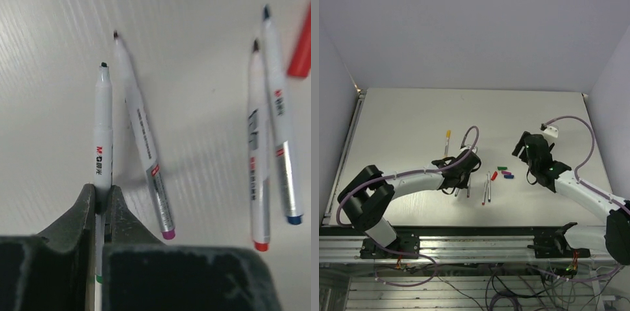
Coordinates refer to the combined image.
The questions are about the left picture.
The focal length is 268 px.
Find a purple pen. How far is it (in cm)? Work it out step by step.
Position in the image: (143, 144)
Endpoints: (118, 34), (169, 238)
Span in the image = sqrt((169 - 118)^2 + (238 - 34)^2) = 210 px
Real span ≈ 13.2 cm
Distance from the camera = focal length * real span / span in the image = 268 * 13.2 / 210 = 16.8 cm
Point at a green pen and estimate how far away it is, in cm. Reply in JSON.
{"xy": [102, 124], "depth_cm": 12.7}
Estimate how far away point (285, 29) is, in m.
0.148
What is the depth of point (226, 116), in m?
0.162
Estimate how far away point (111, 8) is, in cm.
14.5
